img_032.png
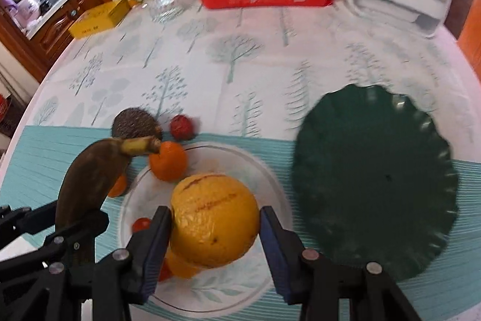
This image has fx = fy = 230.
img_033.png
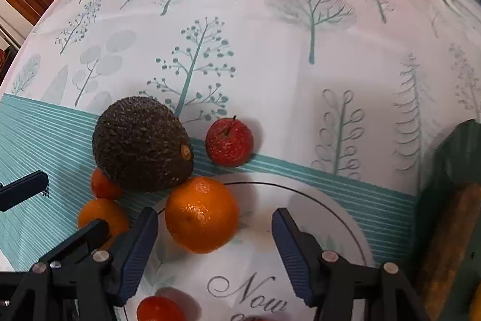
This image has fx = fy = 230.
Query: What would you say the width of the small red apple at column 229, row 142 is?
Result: approximately 3 cm
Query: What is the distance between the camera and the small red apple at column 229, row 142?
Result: approximately 14 cm
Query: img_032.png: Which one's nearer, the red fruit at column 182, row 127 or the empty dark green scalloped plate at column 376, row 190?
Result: the empty dark green scalloped plate
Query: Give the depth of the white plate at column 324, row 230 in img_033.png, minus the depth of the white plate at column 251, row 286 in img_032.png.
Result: -6 cm
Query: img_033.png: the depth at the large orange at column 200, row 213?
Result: approximately 12 cm
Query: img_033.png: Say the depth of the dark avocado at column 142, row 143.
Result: approximately 12 cm
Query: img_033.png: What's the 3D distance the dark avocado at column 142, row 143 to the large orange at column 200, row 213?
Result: approximately 5 cm
